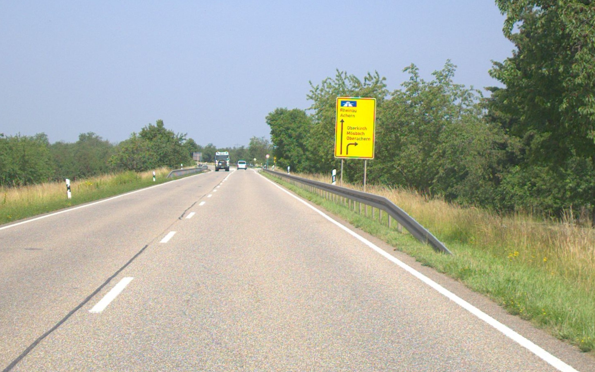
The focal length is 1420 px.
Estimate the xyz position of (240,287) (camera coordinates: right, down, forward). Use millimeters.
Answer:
(-683, 1208, 17066)

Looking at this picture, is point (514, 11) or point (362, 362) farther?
point (514, 11)

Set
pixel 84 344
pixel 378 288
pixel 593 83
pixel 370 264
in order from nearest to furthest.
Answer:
pixel 84 344 < pixel 378 288 < pixel 370 264 < pixel 593 83

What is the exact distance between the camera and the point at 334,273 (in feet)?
63.5

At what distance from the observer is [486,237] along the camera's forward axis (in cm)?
2889

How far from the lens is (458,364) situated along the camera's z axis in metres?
10.7

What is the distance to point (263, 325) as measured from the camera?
13.1 metres

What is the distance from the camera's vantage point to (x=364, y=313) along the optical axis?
14.3m

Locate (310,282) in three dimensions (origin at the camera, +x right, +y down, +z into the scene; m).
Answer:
(0.17, 1.20, 17.77)

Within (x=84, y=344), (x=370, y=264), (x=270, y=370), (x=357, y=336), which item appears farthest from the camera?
(x=370, y=264)

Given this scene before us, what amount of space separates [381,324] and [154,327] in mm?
2147

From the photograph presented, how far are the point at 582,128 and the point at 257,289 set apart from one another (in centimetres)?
1358

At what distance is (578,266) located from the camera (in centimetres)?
1983

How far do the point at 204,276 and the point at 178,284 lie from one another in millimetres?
1261

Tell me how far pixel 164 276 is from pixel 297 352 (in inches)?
288

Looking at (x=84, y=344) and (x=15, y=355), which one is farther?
(x=84, y=344)

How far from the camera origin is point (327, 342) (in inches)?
472

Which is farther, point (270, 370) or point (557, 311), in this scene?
point (557, 311)

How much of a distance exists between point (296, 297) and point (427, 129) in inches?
1909

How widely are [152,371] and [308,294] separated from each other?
6131 millimetres

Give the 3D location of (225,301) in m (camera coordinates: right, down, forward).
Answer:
(-0.78, 1.24, 15.29)

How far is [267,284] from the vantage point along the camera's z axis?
688 inches

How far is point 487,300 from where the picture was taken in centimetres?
1582
